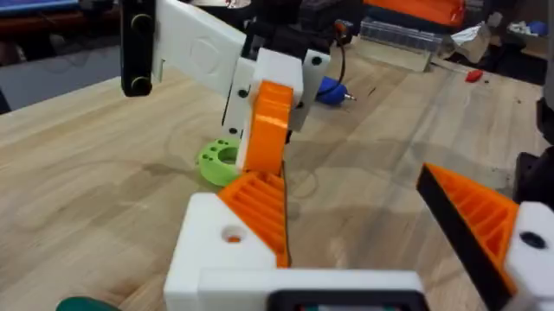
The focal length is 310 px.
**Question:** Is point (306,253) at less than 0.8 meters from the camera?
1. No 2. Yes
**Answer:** 2.

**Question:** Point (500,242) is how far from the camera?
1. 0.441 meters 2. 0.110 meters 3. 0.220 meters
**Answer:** 2.

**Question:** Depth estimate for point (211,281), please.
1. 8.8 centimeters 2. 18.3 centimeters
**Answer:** 1.

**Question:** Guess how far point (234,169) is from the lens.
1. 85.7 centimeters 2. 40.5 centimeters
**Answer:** 2.

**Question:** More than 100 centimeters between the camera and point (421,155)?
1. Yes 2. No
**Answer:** 2.

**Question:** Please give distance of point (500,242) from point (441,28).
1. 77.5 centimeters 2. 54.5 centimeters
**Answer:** 1.

